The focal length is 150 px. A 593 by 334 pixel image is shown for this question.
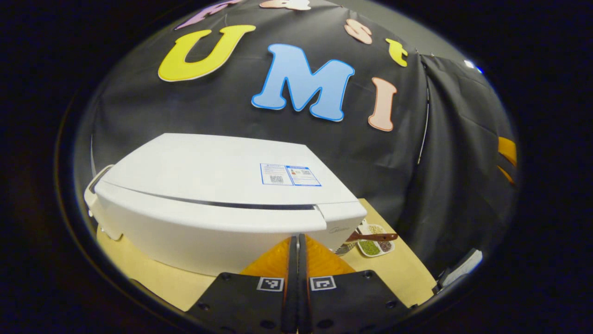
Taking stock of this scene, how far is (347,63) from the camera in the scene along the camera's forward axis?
440 mm

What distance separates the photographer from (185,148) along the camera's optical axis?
8.79 inches

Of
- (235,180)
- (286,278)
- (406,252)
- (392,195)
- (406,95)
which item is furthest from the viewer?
(392,195)

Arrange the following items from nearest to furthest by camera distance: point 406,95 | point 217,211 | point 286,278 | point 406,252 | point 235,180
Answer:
point 286,278, point 217,211, point 235,180, point 406,252, point 406,95

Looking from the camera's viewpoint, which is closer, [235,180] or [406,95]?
[235,180]

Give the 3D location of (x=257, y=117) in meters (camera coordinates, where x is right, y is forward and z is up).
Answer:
(-0.132, 0.468, 0.202)

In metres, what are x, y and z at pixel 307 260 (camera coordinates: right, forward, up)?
(0.008, 0.091, -0.078)

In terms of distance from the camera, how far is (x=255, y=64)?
0.36 metres

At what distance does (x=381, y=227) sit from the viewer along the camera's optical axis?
498mm

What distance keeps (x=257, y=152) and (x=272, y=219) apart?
0.18m

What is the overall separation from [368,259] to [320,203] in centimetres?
40.1

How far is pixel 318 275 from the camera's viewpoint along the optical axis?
72mm

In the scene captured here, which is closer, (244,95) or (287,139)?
(244,95)

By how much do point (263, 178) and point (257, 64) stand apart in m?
0.45

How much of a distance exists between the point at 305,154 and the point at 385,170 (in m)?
0.58

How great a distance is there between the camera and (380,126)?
1.991 feet

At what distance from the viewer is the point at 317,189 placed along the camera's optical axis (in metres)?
0.21

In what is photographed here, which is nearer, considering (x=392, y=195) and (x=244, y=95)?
(x=244, y=95)

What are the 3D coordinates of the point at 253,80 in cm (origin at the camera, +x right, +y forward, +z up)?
(-14.2, 39.6, 33.6)

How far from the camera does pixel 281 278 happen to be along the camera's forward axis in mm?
65

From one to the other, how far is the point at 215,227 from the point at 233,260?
0.316 ft

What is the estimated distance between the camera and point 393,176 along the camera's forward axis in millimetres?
711

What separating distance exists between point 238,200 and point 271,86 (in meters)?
0.45
